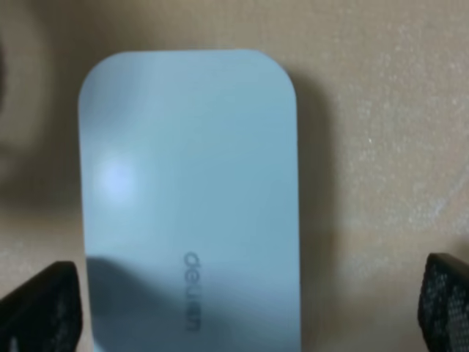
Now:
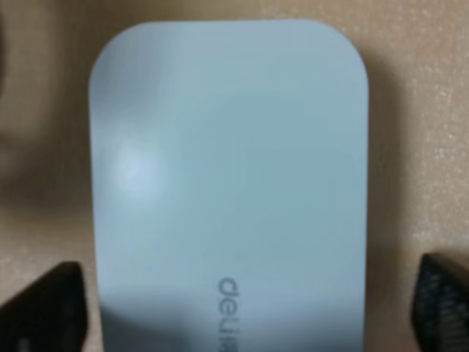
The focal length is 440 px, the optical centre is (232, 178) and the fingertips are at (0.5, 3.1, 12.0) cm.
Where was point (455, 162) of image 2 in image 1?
[375, 161]
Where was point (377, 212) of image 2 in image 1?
[315, 203]
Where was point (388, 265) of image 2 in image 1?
[325, 246]
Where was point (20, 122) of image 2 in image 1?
[17, 135]
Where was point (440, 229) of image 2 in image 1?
[366, 216]
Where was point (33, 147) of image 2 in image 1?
[28, 154]
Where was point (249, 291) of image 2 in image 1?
[208, 264]
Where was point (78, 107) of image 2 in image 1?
[67, 121]
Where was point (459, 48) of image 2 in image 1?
[374, 69]
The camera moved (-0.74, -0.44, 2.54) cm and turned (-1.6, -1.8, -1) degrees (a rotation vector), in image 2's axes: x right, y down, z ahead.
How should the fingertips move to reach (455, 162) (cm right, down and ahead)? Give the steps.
Match in image 1: (375, 161)
Lens distortion: small
With the camera's turn undone = (375, 161) rotated by (1.6, 1.8, 1) degrees = (391, 151)
Disparity in x = 391 − 455 = -64 px
Pixels from centre = 391 − 232 = 159 px
Depth = (focal length × move right − pixels from centre × move ahead) ÷ disparity = (440 × (-0.74) − 159 × 2.54) ÷ (-64) = (-325.6 − 403.86) ÷ (-64) = -729.46 ÷ (-64) = 11.4 cm
Right of the camera = (x − centre x) × depth ÷ focal length = (455 − 232) × 11.4 ÷ 440 = 5.8 cm
Down from the camera = (y − centre y) × depth ÷ focal length = (162 − 178) × 11.4 ÷ 440 = -0.4 cm
From the fingertips = (right, down, depth) − fingertips = (5.8, -0.4, 11.4) − (0.5, 3.1, 12.0) = (5.3, -3.5, -0.6) cm
Between the fingers? no
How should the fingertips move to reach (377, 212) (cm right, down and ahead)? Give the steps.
Match in image 1: (315, 203)
Lens distortion: small
With the camera's turn undone = (315, 203) rotated by (1.6, 1.8, 1) degrees = (329, 192)
Disparity in x = 329 − 377 = -48 px
Pixels from centre = 329 − 232 = 97 px
Depth = (focal length × move right − pixels from centre × move ahead) ÷ disparity = (440 × (-0.74) − 97 × 2.54) ÷ (-48) = (-325.6 − 246.38) ÷ (-48) = -571.98 ÷ (-48) = 11.9 cm
Right of the camera = (x − centre x) × depth ÷ focal length = (377 − 232) × 11.9 ÷ 440 = 3.9 cm
Down from the camera = (y − centre y) × depth ÷ focal length = (212 − 178) × 11.9 ÷ 440 = 0.9 cm
From the fingertips = (right, down, depth) − fingertips = (3.9, 0.9, 11.9) − (0.5, 3.1, 12.0) = (3.4, -2.2, -0.1) cm
Between the fingers? no
